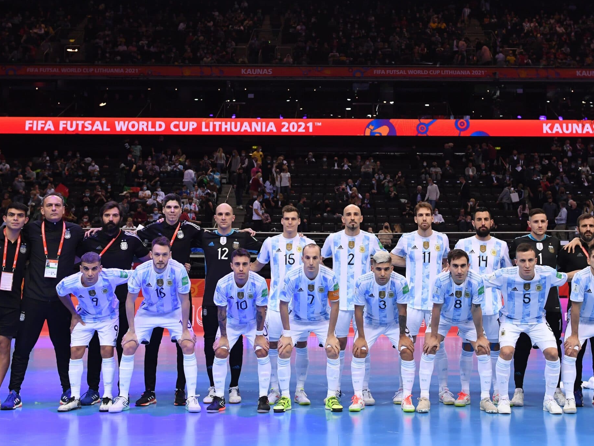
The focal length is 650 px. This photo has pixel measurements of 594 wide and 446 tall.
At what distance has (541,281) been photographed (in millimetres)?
8135

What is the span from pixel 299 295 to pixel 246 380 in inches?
103

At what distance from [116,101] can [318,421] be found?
30.0 meters

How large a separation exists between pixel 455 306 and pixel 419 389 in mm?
2118

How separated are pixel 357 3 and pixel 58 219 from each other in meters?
33.5

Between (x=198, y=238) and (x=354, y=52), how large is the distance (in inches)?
1031

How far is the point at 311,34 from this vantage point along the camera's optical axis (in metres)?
35.3

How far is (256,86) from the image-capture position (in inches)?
1389

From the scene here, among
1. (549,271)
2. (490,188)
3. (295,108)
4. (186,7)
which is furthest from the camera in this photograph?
(186,7)

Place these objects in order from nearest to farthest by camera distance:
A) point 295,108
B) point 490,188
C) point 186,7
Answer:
point 490,188, point 295,108, point 186,7

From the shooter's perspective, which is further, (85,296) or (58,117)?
(58,117)

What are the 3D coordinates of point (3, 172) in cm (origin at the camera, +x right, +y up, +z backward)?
(-1224, 210, -2804)

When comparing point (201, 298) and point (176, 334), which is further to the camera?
point (201, 298)

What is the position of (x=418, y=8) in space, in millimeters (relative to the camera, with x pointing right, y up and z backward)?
(7158, 12624, -37744)

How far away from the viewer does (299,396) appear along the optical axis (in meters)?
8.91

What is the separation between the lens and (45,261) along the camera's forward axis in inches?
351

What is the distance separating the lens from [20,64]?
109ft

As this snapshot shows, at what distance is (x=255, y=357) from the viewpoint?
13354mm

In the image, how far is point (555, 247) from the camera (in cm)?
901

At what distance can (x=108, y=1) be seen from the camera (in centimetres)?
3925

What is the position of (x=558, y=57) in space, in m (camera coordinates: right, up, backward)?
(13.52, 8.59, -32.69)

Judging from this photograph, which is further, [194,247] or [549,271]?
[194,247]

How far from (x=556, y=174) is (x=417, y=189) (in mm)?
7408
